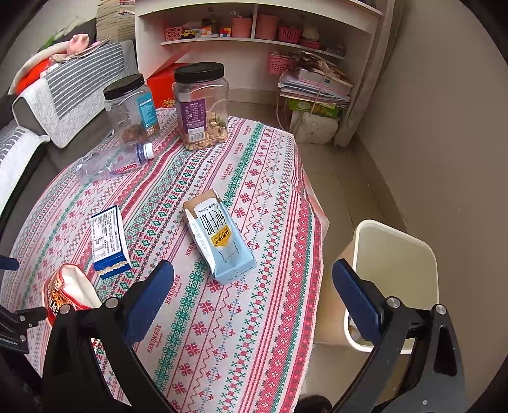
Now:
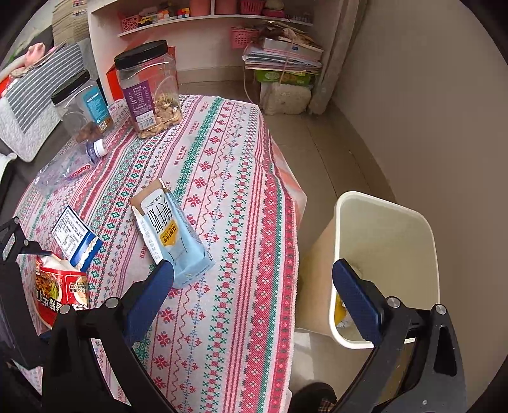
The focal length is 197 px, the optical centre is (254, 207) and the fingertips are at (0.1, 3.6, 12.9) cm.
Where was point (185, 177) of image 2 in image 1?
[232, 191]
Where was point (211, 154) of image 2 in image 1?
[255, 175]
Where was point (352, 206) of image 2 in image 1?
[369, 233]
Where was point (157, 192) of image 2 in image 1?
[210, 200]
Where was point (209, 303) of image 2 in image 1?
[246, 299]
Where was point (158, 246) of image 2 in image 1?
[209, 245]
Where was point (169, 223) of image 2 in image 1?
[222, 228]
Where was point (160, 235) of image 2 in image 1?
[212, 236]
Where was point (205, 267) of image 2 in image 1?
[248, 269]
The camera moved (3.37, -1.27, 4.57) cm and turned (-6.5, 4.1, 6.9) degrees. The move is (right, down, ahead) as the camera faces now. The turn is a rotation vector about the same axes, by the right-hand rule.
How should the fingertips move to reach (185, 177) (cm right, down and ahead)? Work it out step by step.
Match in image 1: (232, 191)
Lens distortion: too large to triangulate
Estimated depth ~ 25.7 cm
Right of the camera ~ -9.5 cm
Down from the camera ~ -4.2 cm
From the fingertips = (right, down, depth) - fingertips = (-9.5, -4.2, 25.7) - (0.1, 3.6, 12.9) = (-9.6, -7.8, 12.8) cm
Between the fingers? no
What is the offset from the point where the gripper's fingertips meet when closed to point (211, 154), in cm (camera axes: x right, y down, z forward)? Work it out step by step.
Match in image 1: (255, 175)
Lens distortion: too large to triangulate
Estimated depth ~ 28.2 cm
Right of the camera ~ -6.4 cm
Down from the camera ~ -7.9 cm
From the fingertips = (right, down, depth) - fingertips = (-6.4, -7.9, 28.2) - (0.1, 3.6, 12.9) = (-6.5, -11.5, 15.3) cm
Between the fingers? no
